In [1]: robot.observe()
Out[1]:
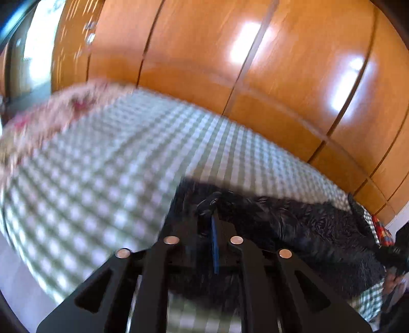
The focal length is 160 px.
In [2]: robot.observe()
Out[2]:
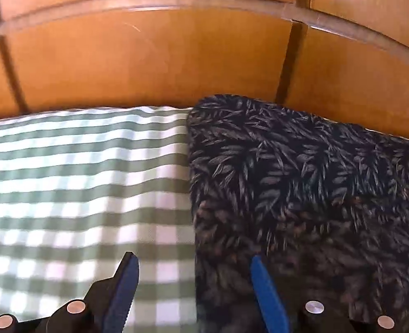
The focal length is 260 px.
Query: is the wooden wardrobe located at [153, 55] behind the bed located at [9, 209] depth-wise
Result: Yes.
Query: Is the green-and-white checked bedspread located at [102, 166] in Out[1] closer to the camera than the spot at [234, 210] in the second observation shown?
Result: No.
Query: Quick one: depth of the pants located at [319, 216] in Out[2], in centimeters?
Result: 15.9 cm.
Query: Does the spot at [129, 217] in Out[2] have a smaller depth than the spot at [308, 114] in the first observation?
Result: Yes.
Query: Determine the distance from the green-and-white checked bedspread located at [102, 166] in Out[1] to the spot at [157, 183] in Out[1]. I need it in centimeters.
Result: 9.2 cm.
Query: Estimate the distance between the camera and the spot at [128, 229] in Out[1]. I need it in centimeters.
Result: 15.7 cm.
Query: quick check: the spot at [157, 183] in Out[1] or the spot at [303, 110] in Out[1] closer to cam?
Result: The spot at [157, 183] in Out[1].
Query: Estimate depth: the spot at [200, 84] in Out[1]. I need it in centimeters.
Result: 50.0 cm.
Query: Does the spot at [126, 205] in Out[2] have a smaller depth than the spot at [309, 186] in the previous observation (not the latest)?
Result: Yes.
